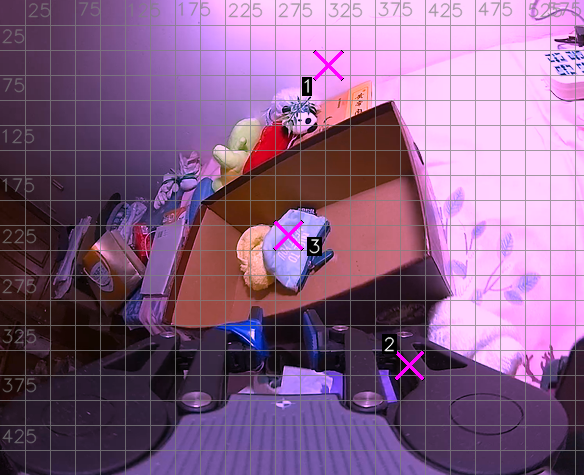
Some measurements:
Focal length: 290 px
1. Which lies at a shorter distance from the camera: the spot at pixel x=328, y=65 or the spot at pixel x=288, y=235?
spot at pixel x=288, y=235
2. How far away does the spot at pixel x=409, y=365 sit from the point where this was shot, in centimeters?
6.8
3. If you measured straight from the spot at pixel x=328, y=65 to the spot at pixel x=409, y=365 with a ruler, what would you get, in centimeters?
60.4
